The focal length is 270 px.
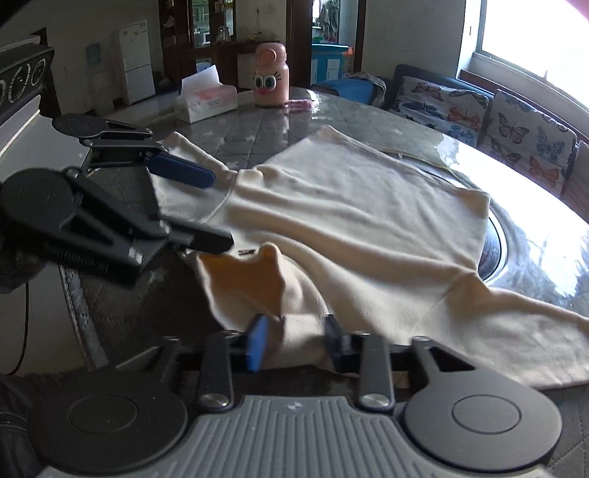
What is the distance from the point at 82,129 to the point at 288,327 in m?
0.19

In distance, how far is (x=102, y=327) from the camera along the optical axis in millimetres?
187

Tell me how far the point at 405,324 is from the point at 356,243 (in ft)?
0.32

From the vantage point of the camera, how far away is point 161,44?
3.18 meters

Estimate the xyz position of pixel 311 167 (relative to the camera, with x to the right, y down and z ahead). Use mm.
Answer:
(21, -117, 350)

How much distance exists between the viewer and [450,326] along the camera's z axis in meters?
0.18

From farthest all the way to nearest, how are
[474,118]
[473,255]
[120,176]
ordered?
[474,118] → [120,176] → [473,255]

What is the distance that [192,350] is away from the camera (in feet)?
0.27

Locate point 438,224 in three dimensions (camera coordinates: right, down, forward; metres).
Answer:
(0.163, -0.035, 0.281)

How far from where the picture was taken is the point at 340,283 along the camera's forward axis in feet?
0.65

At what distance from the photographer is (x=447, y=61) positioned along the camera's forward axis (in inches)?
53.21

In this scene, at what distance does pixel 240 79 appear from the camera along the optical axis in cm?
279.0

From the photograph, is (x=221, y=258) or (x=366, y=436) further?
(x=221, y=258)

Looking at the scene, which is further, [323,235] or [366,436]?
[323,235]

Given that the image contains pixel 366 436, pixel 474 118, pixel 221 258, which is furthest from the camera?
pixel 474 118

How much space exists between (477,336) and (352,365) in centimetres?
15.7

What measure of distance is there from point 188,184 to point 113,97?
15.691 feet

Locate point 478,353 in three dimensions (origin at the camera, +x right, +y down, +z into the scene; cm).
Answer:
(14.3, 7.7, 16.9)

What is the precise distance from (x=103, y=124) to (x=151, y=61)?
4.83 metres

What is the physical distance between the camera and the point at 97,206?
0.11 m

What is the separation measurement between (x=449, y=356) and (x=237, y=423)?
0.06 metres

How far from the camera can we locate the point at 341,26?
3.04 metres
